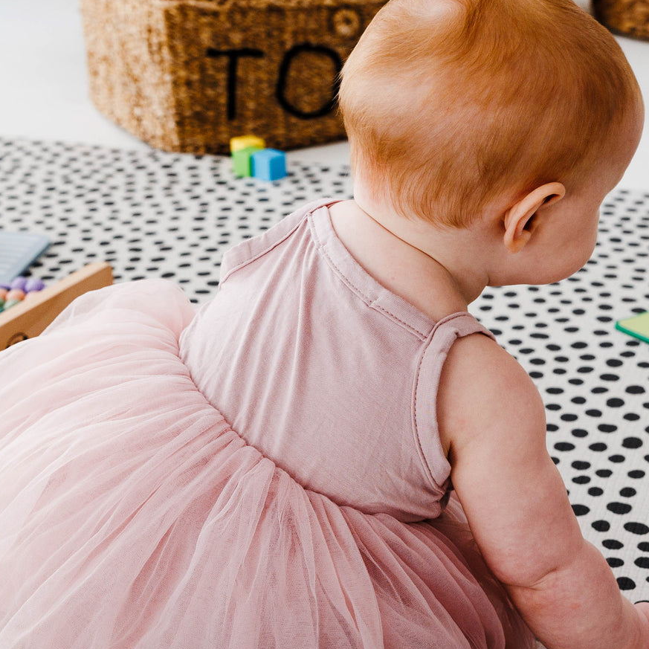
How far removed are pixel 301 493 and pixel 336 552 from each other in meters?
0.04

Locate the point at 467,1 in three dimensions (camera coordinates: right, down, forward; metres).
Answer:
(0.08, -0.19, 0.59)

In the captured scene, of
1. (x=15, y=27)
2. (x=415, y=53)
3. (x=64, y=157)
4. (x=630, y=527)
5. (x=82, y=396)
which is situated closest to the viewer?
(x=415, y=53)

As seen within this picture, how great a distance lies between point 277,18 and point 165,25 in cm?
19

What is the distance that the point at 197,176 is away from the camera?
173 centimetres

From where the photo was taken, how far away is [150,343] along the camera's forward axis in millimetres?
778

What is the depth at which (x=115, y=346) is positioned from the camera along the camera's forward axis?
30.5 inches

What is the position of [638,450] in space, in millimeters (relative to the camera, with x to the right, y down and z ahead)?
(308, 123, 998)

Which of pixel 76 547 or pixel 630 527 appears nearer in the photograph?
pixel 76 547

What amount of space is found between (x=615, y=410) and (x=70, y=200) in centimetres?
96

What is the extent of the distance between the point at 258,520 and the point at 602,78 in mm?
332

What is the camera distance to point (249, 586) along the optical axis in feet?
2.00

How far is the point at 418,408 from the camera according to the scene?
62 cm

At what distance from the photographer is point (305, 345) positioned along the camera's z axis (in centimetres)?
65

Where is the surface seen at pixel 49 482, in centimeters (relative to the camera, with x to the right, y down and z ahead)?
(-17, 10, 65)

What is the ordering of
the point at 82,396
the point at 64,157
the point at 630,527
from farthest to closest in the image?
the point at 64,157
the point at 630,527
the point at 82,396

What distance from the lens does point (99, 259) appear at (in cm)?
144

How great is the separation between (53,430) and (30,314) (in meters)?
0.45

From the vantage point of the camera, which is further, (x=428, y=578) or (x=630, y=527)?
(x=630, y=527)

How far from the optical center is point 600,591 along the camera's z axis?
65 centimetres

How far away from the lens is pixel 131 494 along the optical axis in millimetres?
636

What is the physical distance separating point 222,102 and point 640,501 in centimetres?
111

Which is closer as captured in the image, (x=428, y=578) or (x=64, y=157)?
(x=428, y=578)
